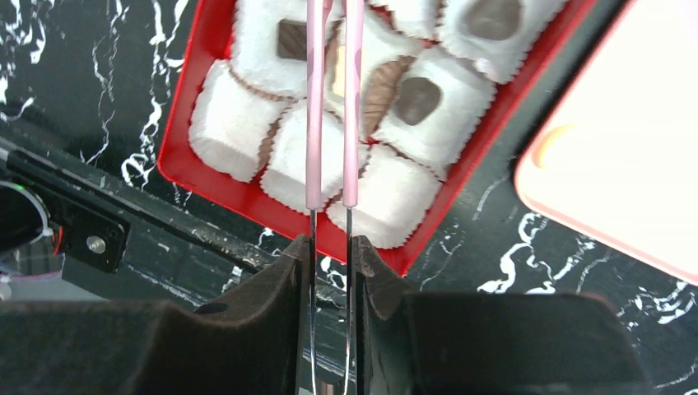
Q: Swinging the camera right or left: which one points it more away from the red box seen at <240, 197>?
A: Right
Q: Which appears later when sweeping across the photo from left to right, the pale round chocolate seen at <490, 20> or the dark brown chocolate seen at <291, 41>?
A: The pale round chocolate
Q: If I poke the right side of the dark brown chocolate seen at <291, 41>, as seen in the image, does it move closer to the pale round chocolate seen at <490, 20>?
A: No
Q: After spinning the image half a turn, is the red box seen at <240, 197> on the right-hand side?
A: Yes
